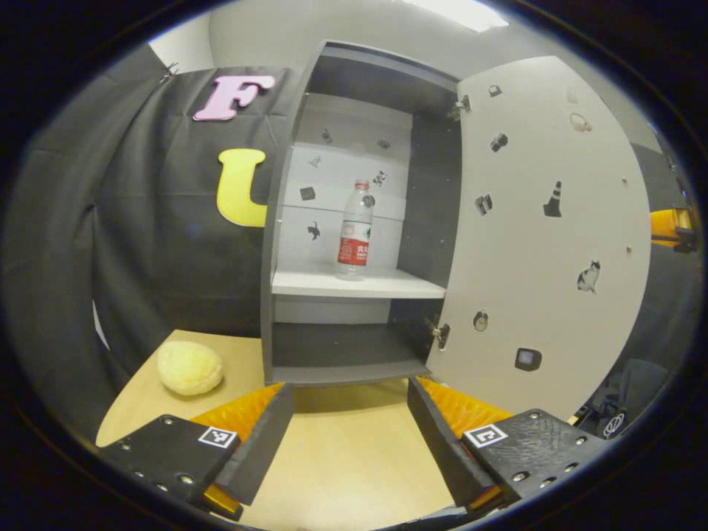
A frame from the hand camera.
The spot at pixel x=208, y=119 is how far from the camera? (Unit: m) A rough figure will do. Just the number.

0.60

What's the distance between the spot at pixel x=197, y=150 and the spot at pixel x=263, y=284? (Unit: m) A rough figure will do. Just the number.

0.69

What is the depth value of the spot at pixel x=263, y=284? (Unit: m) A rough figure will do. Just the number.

0.36

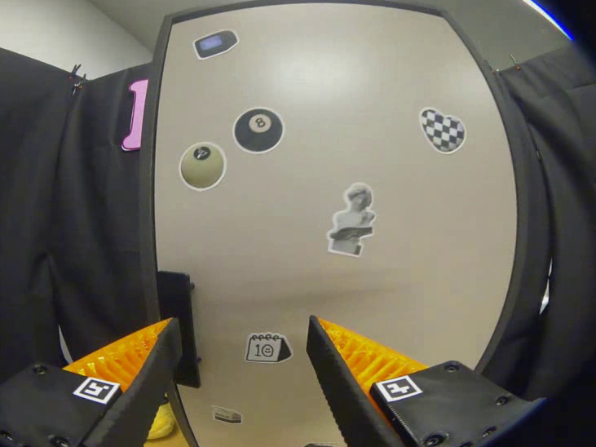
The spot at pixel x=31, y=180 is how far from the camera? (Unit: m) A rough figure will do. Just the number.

0.60

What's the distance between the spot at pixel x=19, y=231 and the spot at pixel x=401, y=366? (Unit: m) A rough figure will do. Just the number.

1.18

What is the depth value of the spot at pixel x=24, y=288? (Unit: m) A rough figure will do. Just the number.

0.55

